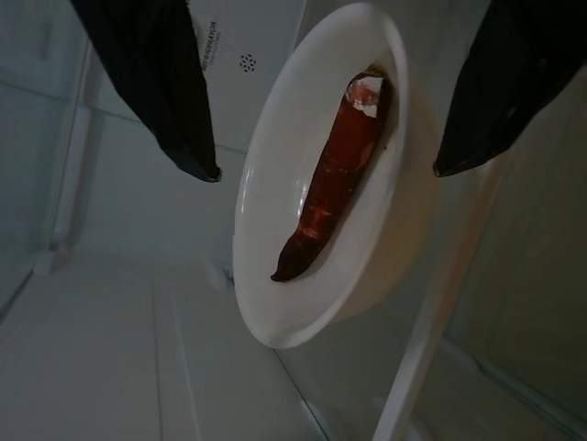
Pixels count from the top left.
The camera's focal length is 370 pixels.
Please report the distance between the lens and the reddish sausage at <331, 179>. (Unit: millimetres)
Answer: I'd say 192 mm.
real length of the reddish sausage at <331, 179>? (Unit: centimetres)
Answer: It measures roughly 11.4 cm.
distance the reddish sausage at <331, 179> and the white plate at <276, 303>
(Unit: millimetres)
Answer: Roughly 75 mm.
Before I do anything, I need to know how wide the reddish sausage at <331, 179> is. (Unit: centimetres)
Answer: 2.4 cm
